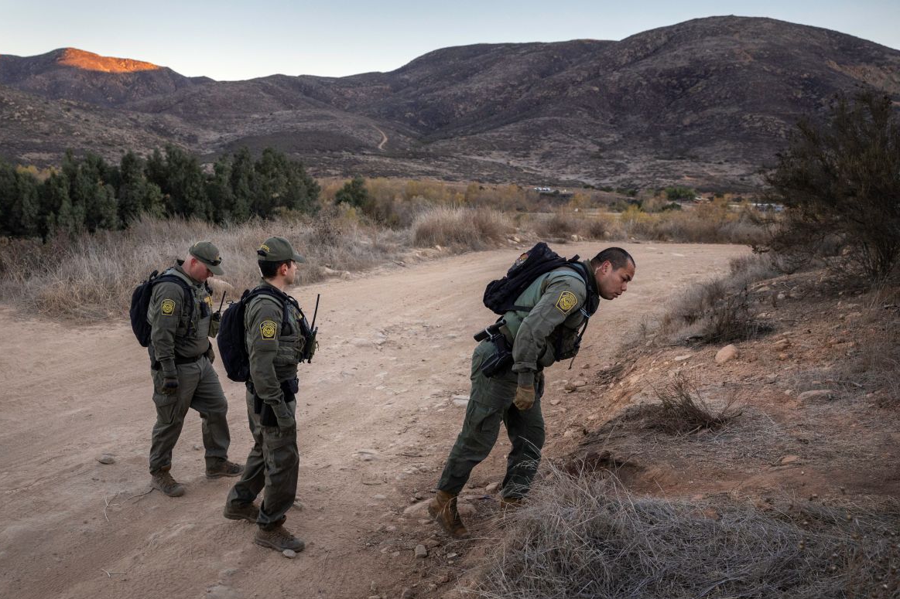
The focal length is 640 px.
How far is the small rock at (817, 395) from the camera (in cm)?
490.6
